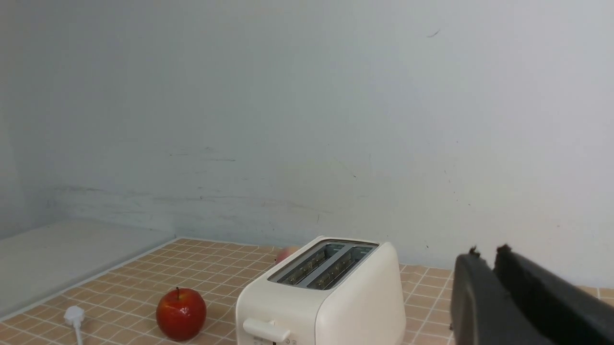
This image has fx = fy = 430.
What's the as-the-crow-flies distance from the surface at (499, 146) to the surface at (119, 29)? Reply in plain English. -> Best guess: 39.3 in.
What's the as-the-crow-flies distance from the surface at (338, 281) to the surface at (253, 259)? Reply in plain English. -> Best guess: 23.0 in.
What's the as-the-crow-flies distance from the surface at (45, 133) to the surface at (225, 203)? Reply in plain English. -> Best guess: 29.1 in.
